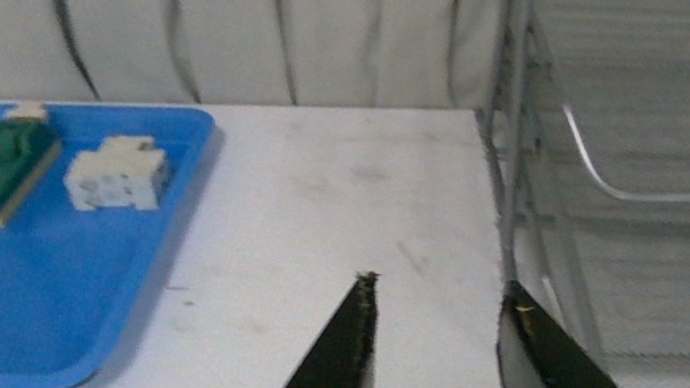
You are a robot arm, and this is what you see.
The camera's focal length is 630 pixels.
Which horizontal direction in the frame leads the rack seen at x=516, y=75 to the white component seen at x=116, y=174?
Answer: Left.
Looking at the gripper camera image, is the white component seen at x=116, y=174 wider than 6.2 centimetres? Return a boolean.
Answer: True
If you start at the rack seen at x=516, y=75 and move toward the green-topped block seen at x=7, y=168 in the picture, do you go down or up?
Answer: Down.
